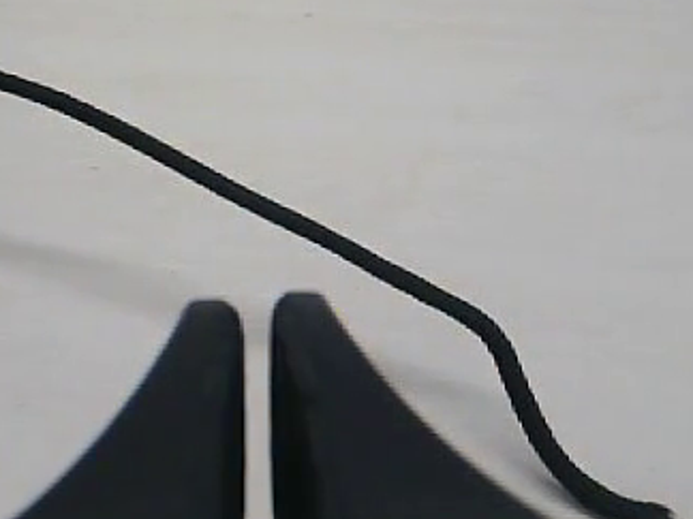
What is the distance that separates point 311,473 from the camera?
83 mm

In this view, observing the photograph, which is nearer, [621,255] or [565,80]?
[621,255]

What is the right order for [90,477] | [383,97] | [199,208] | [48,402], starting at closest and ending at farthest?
[90,477] → [48,402] → [199,208] → [383,97]

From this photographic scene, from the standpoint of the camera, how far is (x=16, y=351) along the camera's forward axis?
1.192 ft

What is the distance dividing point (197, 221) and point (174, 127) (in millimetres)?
69

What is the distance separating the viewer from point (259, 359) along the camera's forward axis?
0.379m

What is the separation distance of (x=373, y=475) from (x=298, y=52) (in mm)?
483

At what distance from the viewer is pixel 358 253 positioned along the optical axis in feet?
1.277

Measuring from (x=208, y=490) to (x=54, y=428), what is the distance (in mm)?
280

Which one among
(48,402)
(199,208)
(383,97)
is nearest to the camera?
(48,402)

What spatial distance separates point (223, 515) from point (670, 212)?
43.1 centimetres

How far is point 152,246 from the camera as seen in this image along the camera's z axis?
16.32 inches

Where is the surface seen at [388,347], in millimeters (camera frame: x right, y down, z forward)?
(14, 31, 392)

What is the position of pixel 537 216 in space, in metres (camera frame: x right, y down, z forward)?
(0.081, -0.019, 0.465)

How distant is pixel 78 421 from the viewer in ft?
1.132

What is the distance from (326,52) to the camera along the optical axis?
0.551 metres

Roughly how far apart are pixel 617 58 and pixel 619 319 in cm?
21.2

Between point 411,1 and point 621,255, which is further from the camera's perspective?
point 411,1

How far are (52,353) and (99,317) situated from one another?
0.078 feet

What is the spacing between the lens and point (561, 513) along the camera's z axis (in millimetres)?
350

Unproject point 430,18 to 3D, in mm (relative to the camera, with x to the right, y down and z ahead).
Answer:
(48, -136, 595)

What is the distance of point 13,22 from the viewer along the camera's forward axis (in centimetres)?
53.4
